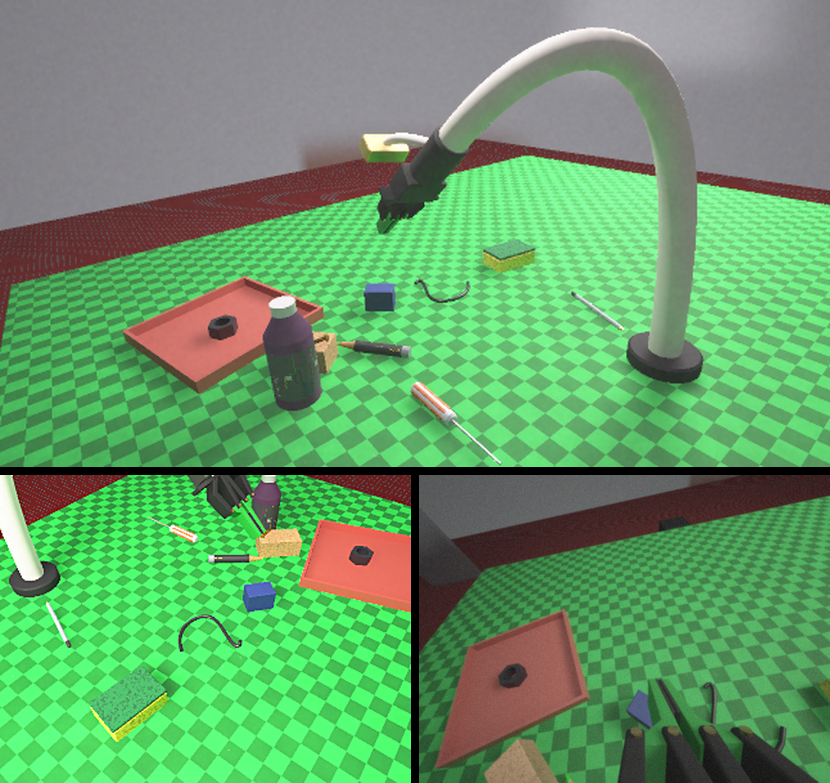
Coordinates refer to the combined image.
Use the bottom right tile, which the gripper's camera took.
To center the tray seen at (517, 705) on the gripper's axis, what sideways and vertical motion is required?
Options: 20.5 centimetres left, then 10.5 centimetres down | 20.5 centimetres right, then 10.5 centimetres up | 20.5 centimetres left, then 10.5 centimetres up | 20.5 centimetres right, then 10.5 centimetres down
20.5 centimetres left, then 10.5 centimetres down
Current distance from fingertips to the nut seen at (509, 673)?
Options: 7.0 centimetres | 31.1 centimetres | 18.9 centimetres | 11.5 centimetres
31.1 centimetres
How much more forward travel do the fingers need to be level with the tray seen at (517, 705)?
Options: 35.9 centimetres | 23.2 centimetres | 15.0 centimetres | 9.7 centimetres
15.0 centimetres
